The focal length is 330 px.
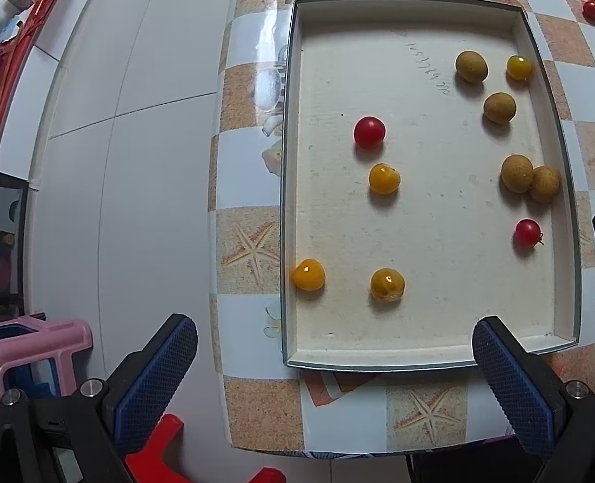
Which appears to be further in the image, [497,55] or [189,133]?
[189,133]

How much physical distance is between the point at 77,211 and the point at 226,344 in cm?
106.9

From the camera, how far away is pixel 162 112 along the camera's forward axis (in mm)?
961

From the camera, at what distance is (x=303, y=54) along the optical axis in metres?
0.262

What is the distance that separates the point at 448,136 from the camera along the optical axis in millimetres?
229

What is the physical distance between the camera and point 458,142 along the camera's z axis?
0.227m

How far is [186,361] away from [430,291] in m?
0.178

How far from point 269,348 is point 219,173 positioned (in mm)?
144

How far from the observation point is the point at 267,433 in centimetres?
23.8

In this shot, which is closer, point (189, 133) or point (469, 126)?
point (469, 126)

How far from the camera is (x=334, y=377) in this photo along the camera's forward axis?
0.233 meters

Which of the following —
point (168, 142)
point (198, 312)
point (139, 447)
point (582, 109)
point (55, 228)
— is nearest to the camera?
point (139, 447)

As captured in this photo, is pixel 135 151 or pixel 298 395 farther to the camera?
pixel 135 151

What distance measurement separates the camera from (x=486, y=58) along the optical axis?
227 mm

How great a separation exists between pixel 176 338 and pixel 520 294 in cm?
23.3

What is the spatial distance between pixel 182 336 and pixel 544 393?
0.355 ft

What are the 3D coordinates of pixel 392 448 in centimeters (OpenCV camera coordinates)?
(6.9, 16.3, 21.6)

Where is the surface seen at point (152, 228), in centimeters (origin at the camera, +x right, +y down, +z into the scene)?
(-43.4, -3.4, 92.8)

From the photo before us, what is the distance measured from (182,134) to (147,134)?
5.57 inches

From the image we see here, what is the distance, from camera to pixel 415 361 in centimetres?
20.4

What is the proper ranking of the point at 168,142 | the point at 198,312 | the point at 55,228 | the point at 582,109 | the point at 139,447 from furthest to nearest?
the point at 55,228
the point at 168,142
the point at 198,312
the point at 582,109
the point at 139,447

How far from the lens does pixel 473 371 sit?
211 mm

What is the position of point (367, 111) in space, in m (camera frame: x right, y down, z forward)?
(0.054, -0.102, 0.244)
